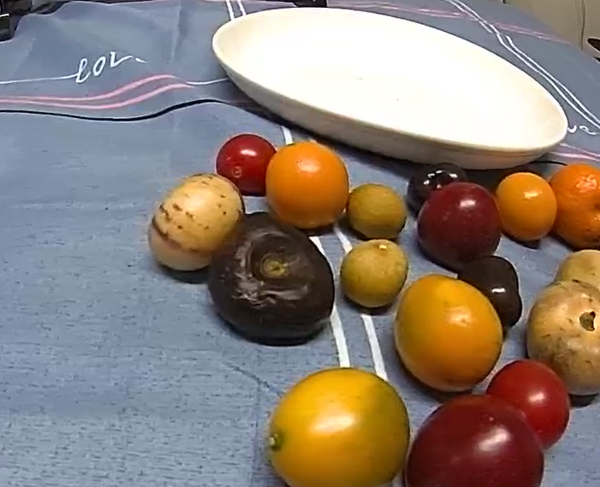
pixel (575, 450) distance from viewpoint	17 centimetres
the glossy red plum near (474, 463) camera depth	12 centimetres
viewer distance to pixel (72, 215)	23 centimetres
